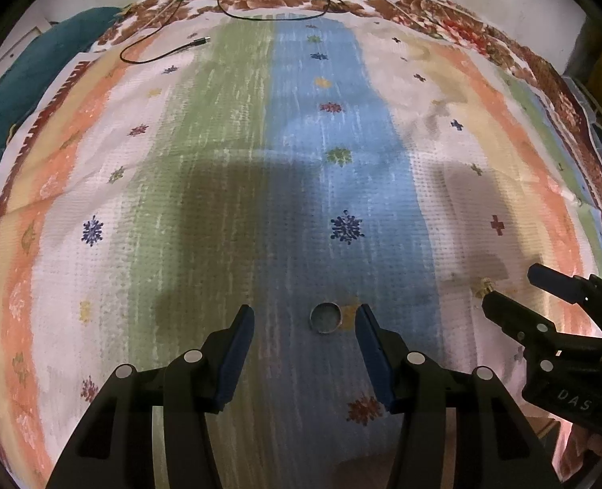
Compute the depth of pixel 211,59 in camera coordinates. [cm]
roughly 22.3 centimeters
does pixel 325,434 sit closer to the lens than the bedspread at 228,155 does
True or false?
true
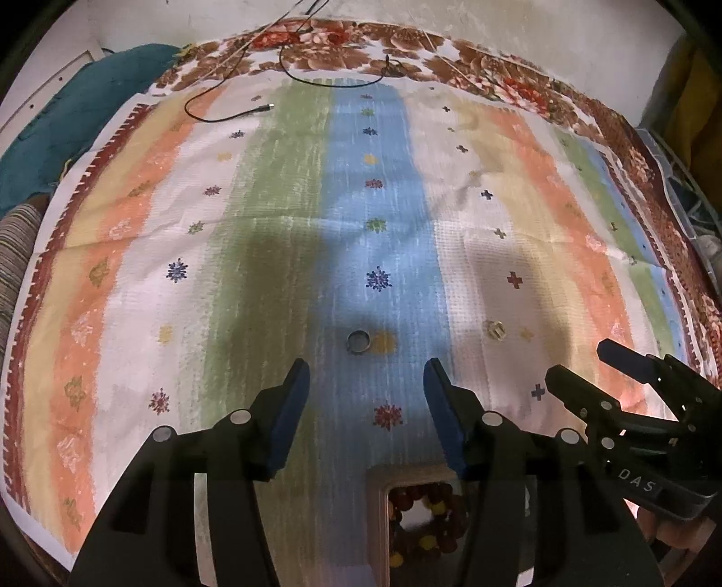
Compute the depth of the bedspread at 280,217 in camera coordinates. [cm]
roughly 25.3 centimeters
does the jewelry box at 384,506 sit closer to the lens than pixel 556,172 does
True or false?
true
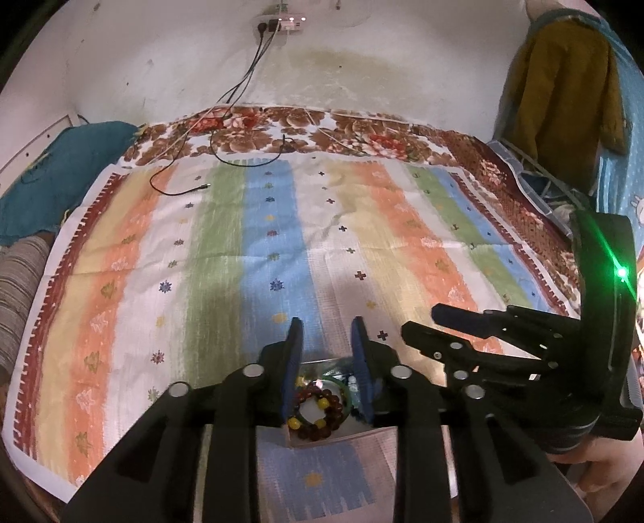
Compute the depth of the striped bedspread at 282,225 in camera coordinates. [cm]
roughly 47.5 centimeters
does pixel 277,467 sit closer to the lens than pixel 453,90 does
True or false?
true
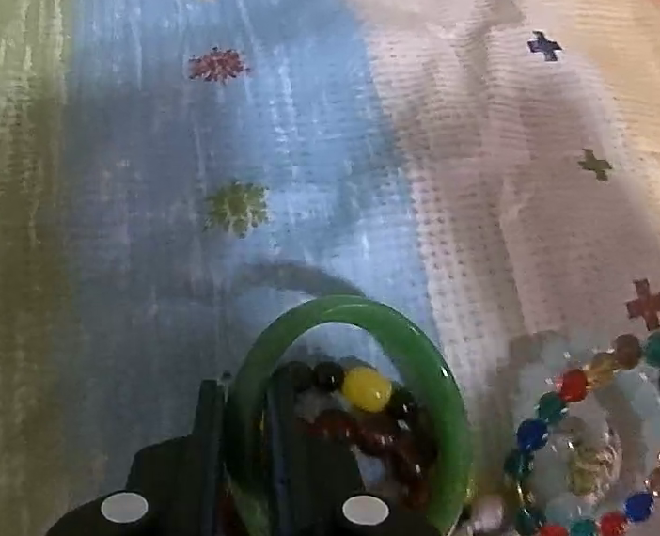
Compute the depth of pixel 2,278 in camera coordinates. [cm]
roughly 15.8 centimeters
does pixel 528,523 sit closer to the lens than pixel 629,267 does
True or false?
true
